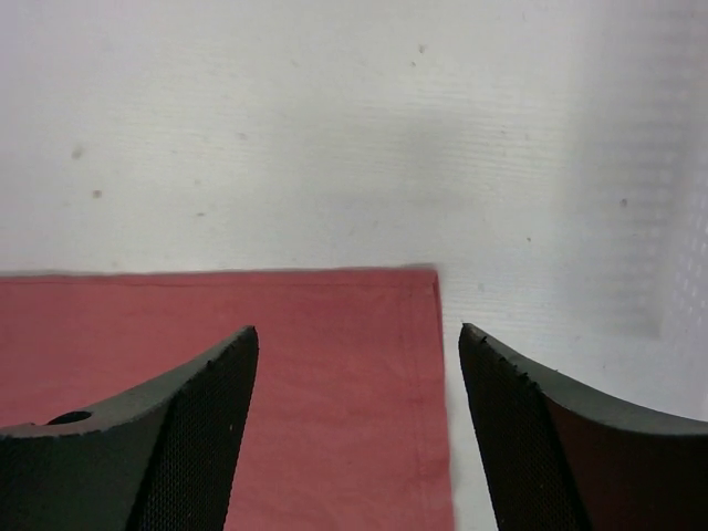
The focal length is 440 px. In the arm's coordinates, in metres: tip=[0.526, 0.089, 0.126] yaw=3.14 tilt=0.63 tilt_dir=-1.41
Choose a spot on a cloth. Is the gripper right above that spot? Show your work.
Cloth: at (345, 450)
Going straight down, the gripper lands at: (384, 251)
Error right in the image ≈ -0.026 m
Error up in the image ≈ -0.142 m
Image right, in the arm's axes = (cos(yaw), sin(yaw)) = (cos(3.14), sin(3.14)) = (-1.000, 0.002)
Image up, in the arm's axes = (-sin(yaw), cos(yaw)) = (-0.002, -1.000)
Move = error right × image right + error up × image up = -0.026 × (-1.000, 0.002) + (-0.142) × (-0.002, -1.000) = (0.026, 0.142) m
Goal = tip + move = (0.526, 0.089) + (0.026, 0.142) = (0.552, 0.231) m
Length of the move = √(0.026² + 0.142²) = 0.144 m
Lined up (within 0.02 m)? 0.144 ≥ 0.02, so no
